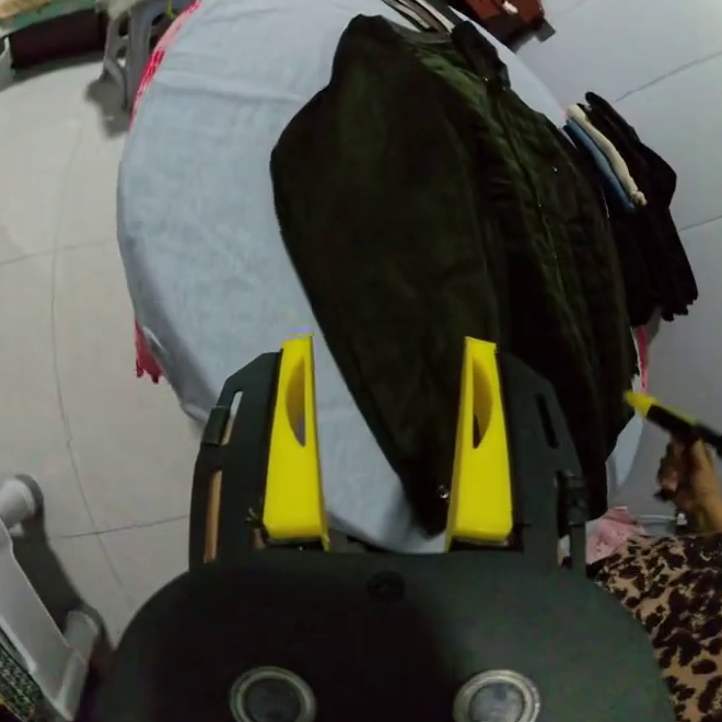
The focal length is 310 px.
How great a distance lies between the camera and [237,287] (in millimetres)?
189

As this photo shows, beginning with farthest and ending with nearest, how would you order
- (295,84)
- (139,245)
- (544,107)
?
1. (544,107)
2. (295,84)
3. (139,245)

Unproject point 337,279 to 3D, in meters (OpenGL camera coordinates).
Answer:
(-0.017, 0.058, -0.216)

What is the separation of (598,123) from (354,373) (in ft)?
2.951

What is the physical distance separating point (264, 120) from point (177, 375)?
8.37 inches

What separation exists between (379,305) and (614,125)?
859 mm

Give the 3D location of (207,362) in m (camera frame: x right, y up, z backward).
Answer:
(-0.093, -0.002, -0.176)

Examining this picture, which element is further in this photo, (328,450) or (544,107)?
(544,107)

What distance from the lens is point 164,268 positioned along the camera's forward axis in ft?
0.549

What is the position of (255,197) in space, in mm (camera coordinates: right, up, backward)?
(-79, 116, -199)

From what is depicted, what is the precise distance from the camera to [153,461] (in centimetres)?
75.5

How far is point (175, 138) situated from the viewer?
170 mm

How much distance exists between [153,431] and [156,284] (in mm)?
809

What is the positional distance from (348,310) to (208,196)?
0.129 meters

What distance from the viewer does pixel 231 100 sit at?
192 millimetres

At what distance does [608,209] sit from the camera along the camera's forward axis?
0.558 metres

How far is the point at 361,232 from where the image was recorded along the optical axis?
0.224 meters

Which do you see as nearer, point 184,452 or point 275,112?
point 275,112

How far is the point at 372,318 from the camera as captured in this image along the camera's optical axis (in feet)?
0.729

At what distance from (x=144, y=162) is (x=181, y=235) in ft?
0.227

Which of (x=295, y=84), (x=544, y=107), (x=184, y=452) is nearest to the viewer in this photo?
(x=295, y=84)

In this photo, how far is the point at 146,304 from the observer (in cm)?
17.1

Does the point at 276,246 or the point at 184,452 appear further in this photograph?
the point at 184,452
